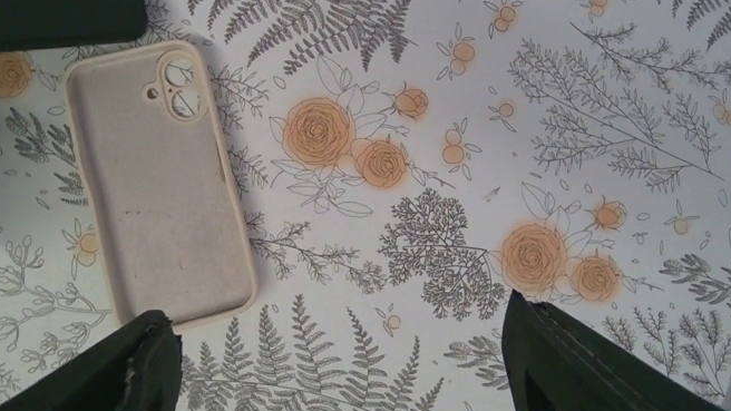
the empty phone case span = 15.3 cm
